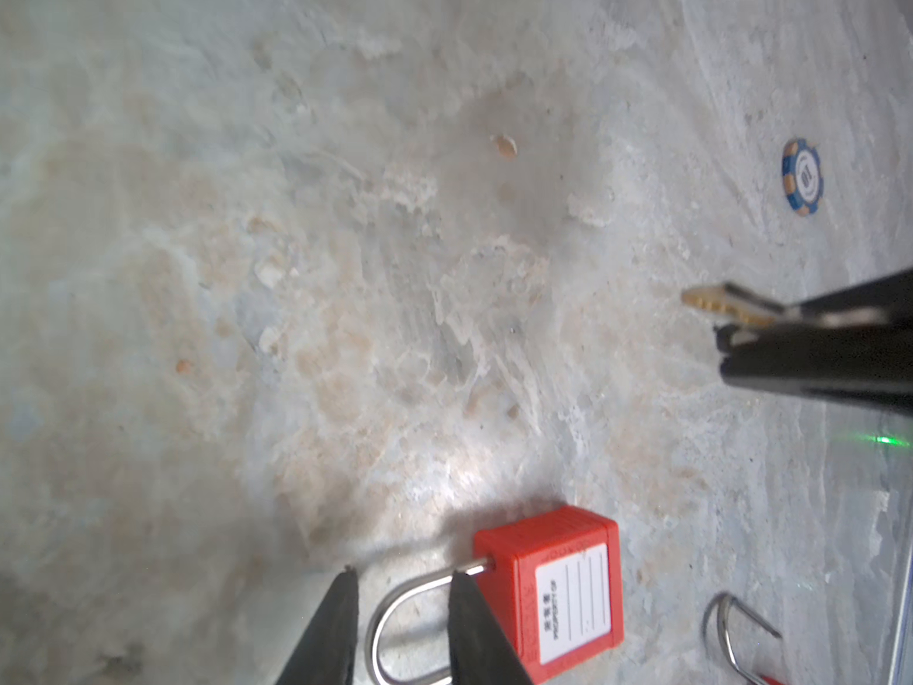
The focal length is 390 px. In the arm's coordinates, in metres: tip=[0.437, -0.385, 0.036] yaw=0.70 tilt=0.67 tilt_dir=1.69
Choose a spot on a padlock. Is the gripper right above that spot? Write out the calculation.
Padlock: pixel (544, 566)
Going straight down, the gripper lands at: (367, 557)
Offset right in the picture ≈ 0.049 m
Offset up in the picture ≈ -0.004 m
Picture right, in the arm's axes = (cos(yaw), sin(yaw)) = (cos(0.70), sin(0.70)) = (0.765, 0.644)
Picture up, in the arm's axes = (-sin(yaw), cos(yaw)) = (-0.644, 0.765)
Move = offset right · picture right + offset up · picture up = 0.049 · (0.765, 0.644) + (-0.004) · (-0.644, 0.765) = (0.040, 0.028) m
Target = tip + move = (0.437, -0.385) + (0.040, 0.028) = (0.477, -0.357) m
Length of the move = √(0.040² + 0.028²) = 0.049 m
Lined up (within 0.02 m)? 0.049 ≥ 0.02, so no
